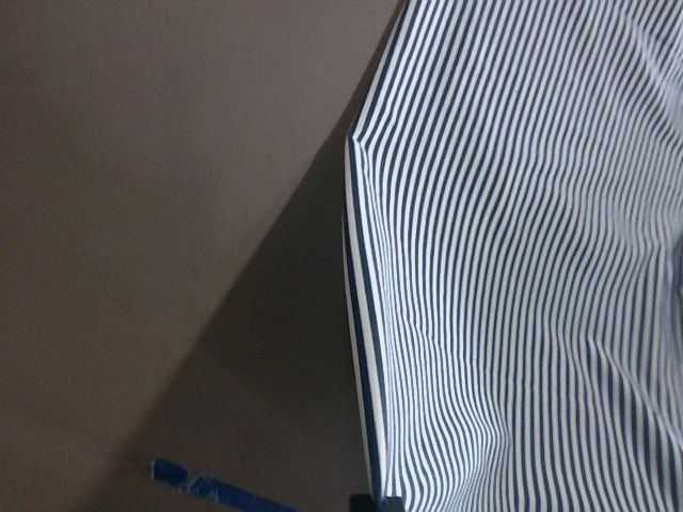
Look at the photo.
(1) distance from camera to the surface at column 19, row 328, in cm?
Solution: It's 21.8 cm away.
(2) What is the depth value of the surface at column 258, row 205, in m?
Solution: About 0.257 m.
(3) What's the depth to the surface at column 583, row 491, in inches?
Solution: 11.9 in, roughly.
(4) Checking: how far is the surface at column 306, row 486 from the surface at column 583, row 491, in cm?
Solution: ~17.3 cm
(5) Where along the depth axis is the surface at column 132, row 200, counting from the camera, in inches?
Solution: 9.3 in.
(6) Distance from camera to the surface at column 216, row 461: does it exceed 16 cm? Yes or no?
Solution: yes
